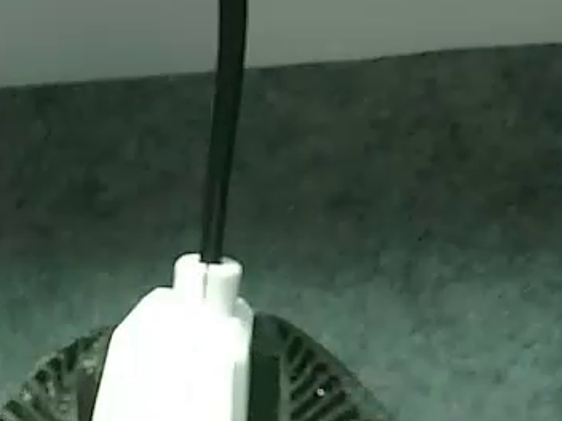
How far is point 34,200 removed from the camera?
12.28 inches

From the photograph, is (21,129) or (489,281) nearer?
(489,281)

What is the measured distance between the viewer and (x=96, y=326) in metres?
0.28

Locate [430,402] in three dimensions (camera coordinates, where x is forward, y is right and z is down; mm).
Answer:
(240, 48, 63)

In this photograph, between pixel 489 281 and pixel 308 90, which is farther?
pixel 308 90

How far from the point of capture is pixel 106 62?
1.077ft

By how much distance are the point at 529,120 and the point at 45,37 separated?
207 millimetres

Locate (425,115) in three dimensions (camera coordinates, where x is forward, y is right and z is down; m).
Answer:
(0.292, 0.057, -0.038)

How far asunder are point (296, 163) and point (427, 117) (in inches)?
2.16

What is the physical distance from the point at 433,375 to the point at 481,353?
0.057 feet

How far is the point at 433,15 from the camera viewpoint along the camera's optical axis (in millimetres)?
289

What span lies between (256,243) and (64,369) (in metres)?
0.18

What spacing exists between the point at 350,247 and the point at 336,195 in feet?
0.08

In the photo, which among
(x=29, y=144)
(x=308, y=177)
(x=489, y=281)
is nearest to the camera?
(x=489, y=281)

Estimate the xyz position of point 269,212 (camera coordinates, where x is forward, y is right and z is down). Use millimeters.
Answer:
(285, -5, 1)

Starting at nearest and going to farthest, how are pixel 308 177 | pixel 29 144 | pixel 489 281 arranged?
pixel 489 281, pixel 308 177, pixel 29 144

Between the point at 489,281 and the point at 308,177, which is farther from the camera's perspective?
the point at 308,177

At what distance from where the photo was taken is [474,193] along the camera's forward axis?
27.2cm

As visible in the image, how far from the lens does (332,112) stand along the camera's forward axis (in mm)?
302

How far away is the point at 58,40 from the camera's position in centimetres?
31.7

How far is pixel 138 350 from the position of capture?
10.8cm

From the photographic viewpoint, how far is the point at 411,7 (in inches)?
11.22

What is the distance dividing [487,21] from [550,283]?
107 millimetres
